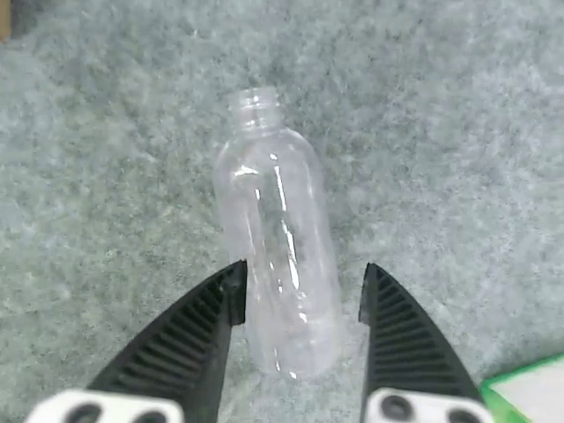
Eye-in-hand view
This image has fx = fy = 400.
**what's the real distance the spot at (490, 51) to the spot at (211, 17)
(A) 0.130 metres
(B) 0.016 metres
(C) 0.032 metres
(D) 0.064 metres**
A

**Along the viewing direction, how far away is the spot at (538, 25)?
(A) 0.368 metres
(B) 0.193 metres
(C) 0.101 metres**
B

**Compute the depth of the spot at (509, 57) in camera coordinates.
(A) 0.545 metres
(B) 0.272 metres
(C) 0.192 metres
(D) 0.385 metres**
C

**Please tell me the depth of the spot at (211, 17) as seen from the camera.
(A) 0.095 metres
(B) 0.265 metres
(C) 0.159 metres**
C

